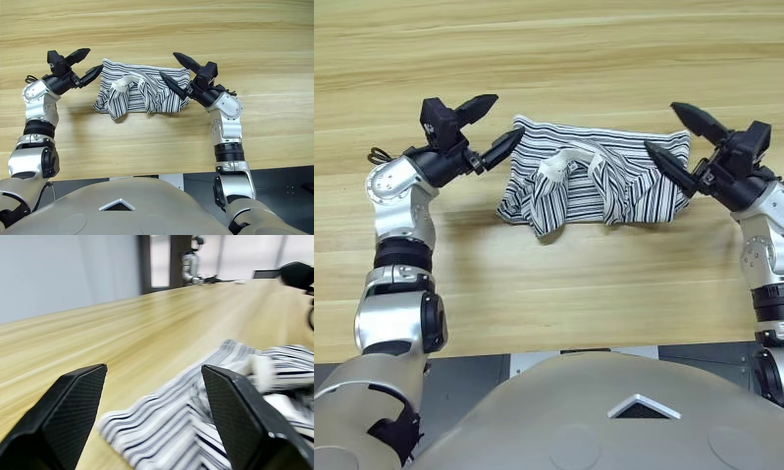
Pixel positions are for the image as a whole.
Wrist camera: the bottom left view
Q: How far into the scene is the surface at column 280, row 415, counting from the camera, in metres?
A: 0.051 metres
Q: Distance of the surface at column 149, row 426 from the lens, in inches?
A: 6.6 inches
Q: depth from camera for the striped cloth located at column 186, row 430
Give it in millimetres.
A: 159 millimetres
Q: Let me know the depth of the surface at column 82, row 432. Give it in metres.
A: 0.069 metres
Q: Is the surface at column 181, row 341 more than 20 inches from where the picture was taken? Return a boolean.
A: false
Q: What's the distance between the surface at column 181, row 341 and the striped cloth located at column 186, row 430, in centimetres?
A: 25.4 centimetres
